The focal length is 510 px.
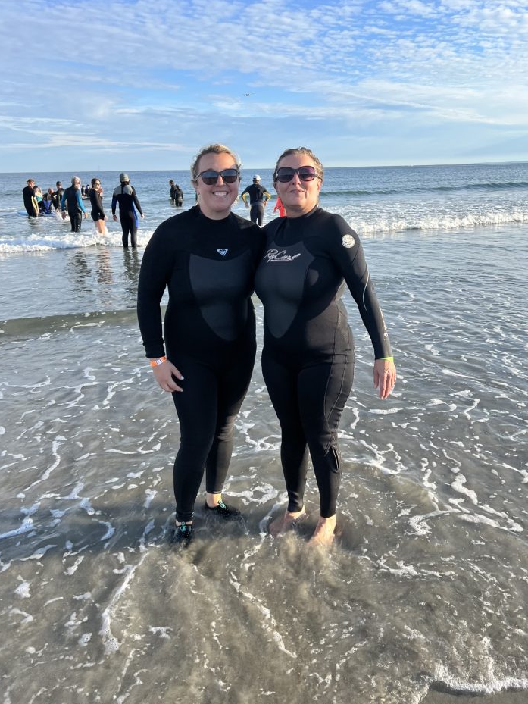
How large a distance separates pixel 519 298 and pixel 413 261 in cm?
428

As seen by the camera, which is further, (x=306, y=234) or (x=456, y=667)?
(x=306, y=234)

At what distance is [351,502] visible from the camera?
11.5 feet

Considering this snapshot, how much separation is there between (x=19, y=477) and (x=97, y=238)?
1487 cm

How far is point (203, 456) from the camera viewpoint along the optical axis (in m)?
3.04

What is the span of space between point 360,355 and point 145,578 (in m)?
4.15

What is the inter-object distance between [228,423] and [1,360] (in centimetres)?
456

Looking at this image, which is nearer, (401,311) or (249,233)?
(249,233)

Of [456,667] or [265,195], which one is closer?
[456,667]

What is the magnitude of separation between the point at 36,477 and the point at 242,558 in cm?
190

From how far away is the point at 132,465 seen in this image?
13.4ft

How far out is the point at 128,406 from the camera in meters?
5.15

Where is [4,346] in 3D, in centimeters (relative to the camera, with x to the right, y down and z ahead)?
(-357, -8, 708)

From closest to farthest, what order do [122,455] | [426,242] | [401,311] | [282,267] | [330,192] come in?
[282,267]
[122,455]
[401,311]
[426,242]
[330,192]

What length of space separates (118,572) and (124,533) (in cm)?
37

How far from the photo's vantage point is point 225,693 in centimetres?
221

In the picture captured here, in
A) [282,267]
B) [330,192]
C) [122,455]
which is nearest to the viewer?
[282,267]

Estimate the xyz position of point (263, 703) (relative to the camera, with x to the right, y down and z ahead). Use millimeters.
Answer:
(-2, 1460, 2149)

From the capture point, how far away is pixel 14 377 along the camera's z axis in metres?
5.94

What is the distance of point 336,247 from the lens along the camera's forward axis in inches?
107

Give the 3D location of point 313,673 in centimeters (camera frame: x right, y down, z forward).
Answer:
(22, 142, 228)

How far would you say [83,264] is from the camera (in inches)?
525

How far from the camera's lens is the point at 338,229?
108 inches
